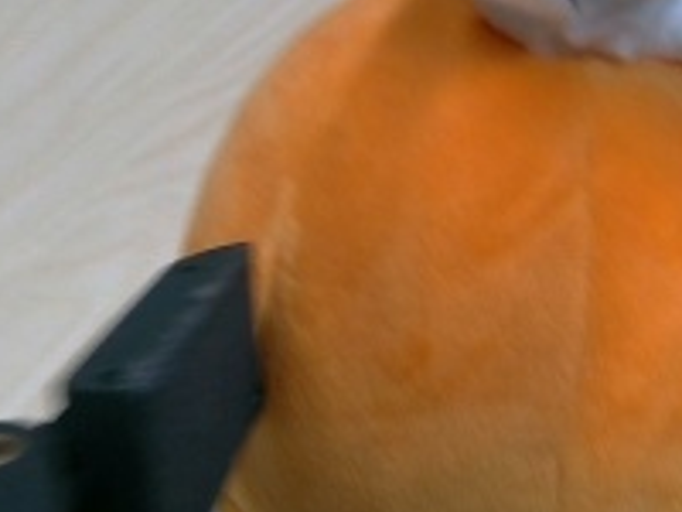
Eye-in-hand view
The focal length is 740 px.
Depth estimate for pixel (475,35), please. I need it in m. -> 0.09 metres
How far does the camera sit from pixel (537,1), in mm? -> 94 millimetres
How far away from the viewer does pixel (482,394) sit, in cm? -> 8 centimetres
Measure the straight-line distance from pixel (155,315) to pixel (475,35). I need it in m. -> 0.05 metres
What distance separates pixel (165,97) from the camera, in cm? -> 30 centimetres
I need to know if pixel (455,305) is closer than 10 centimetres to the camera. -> Yes
